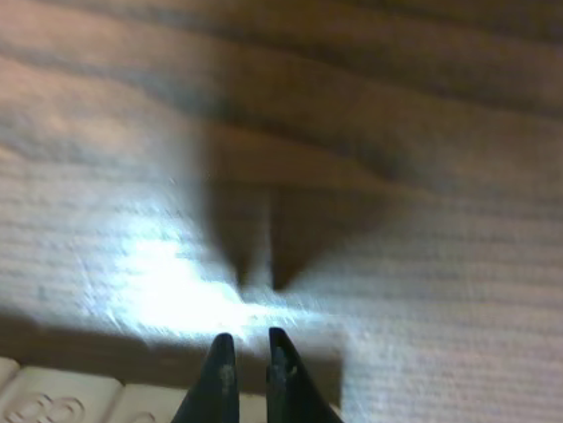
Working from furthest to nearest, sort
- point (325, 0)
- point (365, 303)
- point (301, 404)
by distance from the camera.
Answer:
point (365, 303), point (325, 0), point (301, 404)

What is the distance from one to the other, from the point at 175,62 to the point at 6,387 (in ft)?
0.310

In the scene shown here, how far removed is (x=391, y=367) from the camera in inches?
4.59

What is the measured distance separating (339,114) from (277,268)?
3.9cm

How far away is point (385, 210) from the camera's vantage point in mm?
103

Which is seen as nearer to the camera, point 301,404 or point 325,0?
point 301,404

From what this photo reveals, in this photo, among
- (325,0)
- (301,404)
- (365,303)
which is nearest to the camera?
(301,404)

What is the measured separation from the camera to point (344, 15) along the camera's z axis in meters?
0.091

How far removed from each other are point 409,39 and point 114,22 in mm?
63

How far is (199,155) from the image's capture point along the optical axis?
3.91 inches

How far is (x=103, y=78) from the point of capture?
3.69 inches

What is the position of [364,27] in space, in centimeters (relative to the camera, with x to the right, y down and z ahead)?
(1.7, -3.8, 9.1)

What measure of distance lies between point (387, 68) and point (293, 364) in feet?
0.206

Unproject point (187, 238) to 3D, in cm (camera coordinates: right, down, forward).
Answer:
(-2.3, 0.7, 10.6)

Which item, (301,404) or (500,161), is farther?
(500,161)

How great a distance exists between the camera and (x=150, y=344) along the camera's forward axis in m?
0.115

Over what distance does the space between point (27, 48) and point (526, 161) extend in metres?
0.113

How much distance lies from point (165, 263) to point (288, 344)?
0.040m

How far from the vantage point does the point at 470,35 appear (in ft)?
0.302

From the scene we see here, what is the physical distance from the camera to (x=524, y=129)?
0.098 m

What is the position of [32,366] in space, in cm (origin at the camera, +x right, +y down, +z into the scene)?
(-7.1, 4.4, 11.7)

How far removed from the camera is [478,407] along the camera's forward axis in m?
0.120
